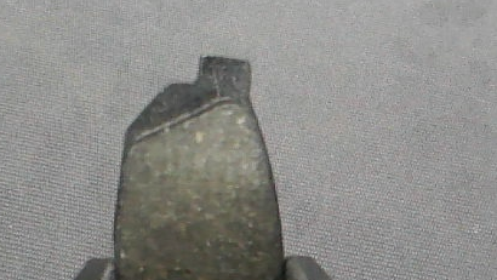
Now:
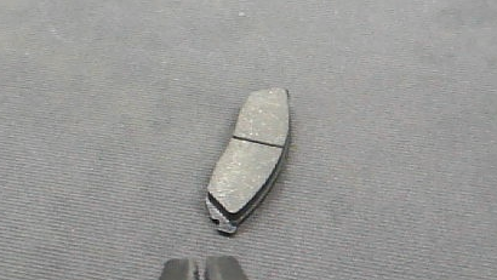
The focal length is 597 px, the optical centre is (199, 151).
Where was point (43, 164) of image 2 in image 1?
out of view
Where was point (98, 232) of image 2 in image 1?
[39, 229]
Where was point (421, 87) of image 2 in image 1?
[398, 88]
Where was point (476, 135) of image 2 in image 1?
[452, 145]
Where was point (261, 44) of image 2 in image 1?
[232, 27]
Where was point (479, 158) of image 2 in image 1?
[453, 170]
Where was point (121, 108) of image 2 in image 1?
[74, 89]
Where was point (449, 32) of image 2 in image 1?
[431, 29]
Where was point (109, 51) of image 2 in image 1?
[65, 23]
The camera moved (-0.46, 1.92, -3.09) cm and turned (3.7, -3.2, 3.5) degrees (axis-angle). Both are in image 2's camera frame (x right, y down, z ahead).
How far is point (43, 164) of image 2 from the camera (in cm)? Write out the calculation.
In image 1: out of view, so can't triangulate
Depth ≈ 37.5 cm
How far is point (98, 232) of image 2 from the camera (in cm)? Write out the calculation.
In image 1: (39, 229)
Lens distortion: small
Without the rotation = (39, 229) rotated by (-3.7, 3.2, -3.5) degrees = (79, 276)
Shift in y = 276 − 232 = 44 px
Pixels from centre = 276 − 151 = 125 px
Depth = (focal length × move down − pixels from centre × move ahead) / shift = (597 × 1.92 − 125 × (-3.09)) / 44 = (1146.24 − (-386.25)) / 44 = 1532.49 / 44 = 34.8 cm
